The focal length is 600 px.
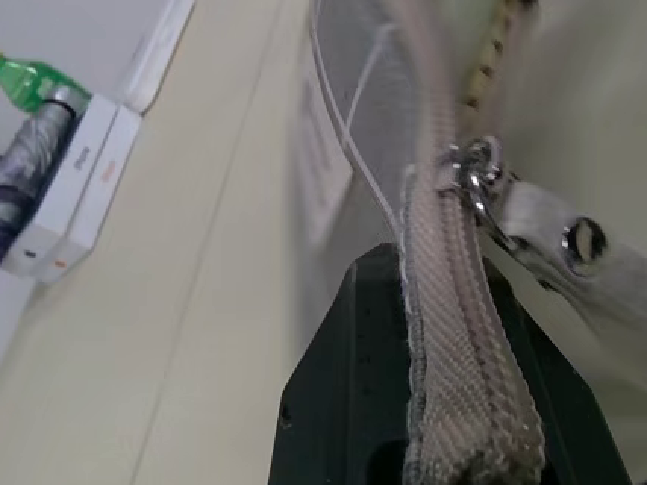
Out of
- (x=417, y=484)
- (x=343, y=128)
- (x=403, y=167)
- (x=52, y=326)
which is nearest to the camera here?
(x=417, y=484)

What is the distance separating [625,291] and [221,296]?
237 millimetres

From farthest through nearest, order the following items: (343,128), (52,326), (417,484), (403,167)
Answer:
(52,326) → (343,128) → (403,167) → (417,484)

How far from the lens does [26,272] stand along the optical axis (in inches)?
21.92

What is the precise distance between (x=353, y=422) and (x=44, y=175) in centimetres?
57.6

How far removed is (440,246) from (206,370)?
0.743 feet

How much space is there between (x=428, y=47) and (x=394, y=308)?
4.3cm

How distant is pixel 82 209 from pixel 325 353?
0.516 metres

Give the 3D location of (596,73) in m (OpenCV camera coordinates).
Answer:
(0.075, -0.047, 0.159)

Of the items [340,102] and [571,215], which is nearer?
[571,215]

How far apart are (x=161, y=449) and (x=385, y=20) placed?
0.234 m

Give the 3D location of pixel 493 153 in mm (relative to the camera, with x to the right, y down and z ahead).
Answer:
(21, -11, 72)

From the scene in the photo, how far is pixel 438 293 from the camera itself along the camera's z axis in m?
0.065

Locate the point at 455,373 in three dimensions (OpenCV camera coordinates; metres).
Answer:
(0.013, 0.013, 0.061)

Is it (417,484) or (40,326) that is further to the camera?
(40,326)

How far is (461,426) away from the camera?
5.8cm

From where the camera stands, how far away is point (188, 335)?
12.07 inches

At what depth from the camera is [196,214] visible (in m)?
0.376

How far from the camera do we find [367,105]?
99 millimetres

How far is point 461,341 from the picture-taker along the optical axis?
0.062m

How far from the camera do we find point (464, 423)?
0.192 feet

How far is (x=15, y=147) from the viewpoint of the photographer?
0.570 metres

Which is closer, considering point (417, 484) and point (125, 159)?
point (417, 484)
